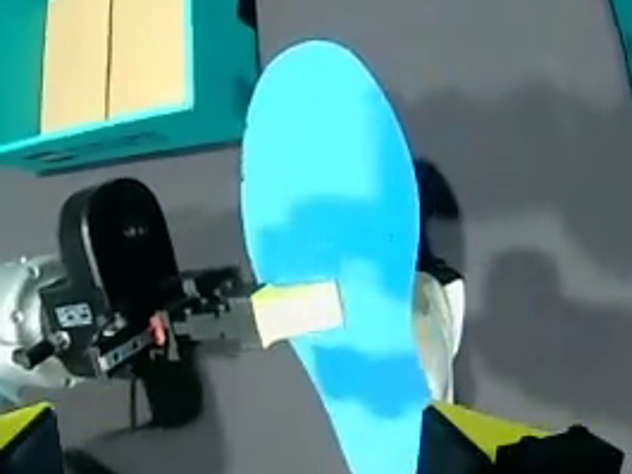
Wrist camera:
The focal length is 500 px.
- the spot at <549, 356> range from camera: 443 mm
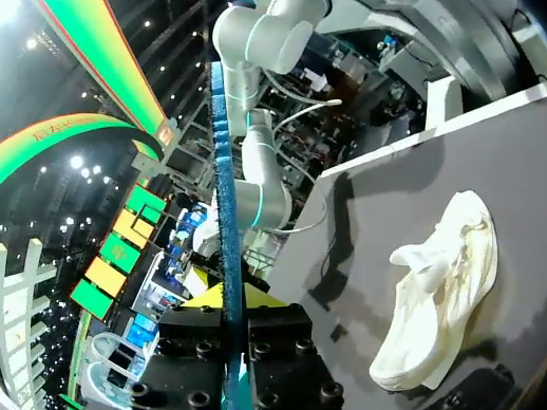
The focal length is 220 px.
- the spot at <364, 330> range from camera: 356 mm
